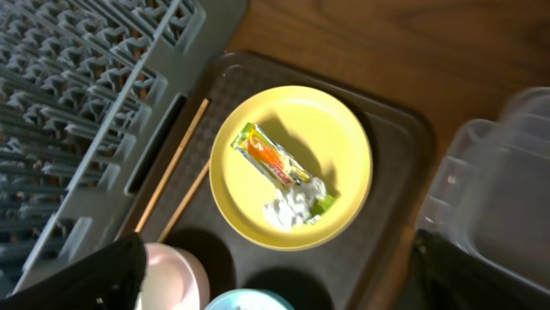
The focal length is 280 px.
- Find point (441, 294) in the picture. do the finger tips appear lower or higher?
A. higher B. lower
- A
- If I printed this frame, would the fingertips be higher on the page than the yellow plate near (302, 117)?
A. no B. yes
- A
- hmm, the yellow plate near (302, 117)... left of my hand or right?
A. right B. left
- A
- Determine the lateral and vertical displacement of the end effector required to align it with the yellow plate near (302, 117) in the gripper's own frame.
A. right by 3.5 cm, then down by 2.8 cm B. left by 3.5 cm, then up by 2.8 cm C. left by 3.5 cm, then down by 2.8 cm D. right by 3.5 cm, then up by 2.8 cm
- A
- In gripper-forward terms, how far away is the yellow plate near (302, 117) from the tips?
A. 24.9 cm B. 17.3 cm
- A
